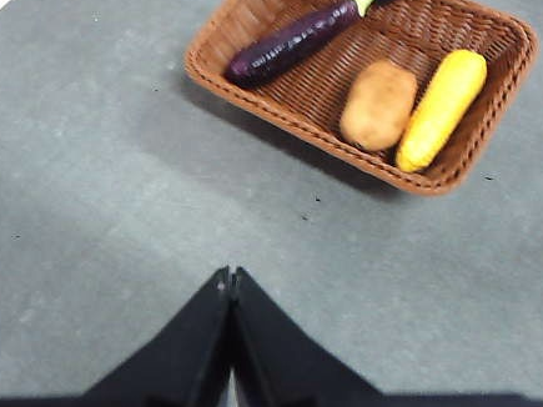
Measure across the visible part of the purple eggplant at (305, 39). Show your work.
Actual size ~ 4.0 cm
Edges: (293, 20), (314, 53)
Size in the image = sqrt((314 - 293)**2 + (53 - 20)**2) = 39 px
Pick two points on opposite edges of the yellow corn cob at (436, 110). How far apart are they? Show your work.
Actual size ~ 4.1 cm
Edges: (419, 100), (458, 123)
Size in the image = sqrt((458 - 419)**2 + (123 - 100)**2) = 45 px
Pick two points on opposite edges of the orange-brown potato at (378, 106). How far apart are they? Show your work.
Actual size ~ 6.2 cm
Edges: (347, 94), (408, 117)
Size in the image = sqrt((408 - 347)**2 + (117 - 94)**2) = 65 px
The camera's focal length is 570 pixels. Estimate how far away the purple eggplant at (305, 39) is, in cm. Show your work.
Depth = focal length * actual size / size in the image = 570 * 4.0 / 39 = 58.5 cm
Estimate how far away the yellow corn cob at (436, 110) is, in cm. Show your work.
Depth = focal length * actual size / size in the image = 570 * 4.1 / 45 = 51.9 cm
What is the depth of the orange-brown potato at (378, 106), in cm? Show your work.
Depth = focal length * actual size / size in the image = 570 * 6.2 / 65 = 54.4 cm
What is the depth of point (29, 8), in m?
0.791
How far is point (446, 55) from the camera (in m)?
0.593
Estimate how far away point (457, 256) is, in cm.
51.7
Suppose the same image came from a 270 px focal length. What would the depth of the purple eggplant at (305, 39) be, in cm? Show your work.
Depth = focal length * actual size / size in the image = 270 * 4.0 / 39 = 27.7 cm
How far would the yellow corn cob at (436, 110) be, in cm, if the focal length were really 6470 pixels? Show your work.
Depth = focal length * actual size / size in the image = 6470 * 4.1 / 45 = 589.5 cm
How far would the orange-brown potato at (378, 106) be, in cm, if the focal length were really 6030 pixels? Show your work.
Depth = focal length * actual size / size in the image = 6030 * 6.2 / 65 = 575.2 cm
